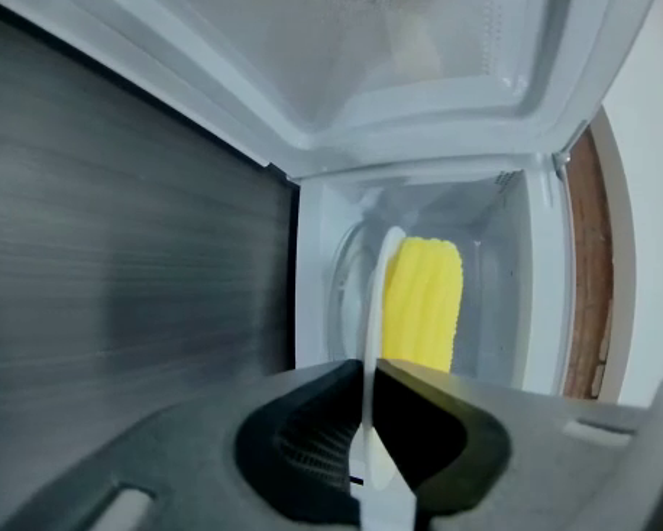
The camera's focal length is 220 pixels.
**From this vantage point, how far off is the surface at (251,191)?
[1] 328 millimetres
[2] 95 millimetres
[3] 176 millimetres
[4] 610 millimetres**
[3]

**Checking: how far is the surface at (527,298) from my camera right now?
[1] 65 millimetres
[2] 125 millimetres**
[2]

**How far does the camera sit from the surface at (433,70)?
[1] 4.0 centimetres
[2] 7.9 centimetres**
[2]

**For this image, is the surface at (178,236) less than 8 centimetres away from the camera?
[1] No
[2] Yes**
[1]

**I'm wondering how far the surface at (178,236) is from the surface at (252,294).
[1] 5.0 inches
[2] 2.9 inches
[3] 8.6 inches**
[2]

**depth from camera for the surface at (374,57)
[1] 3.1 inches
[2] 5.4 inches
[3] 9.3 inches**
[1]

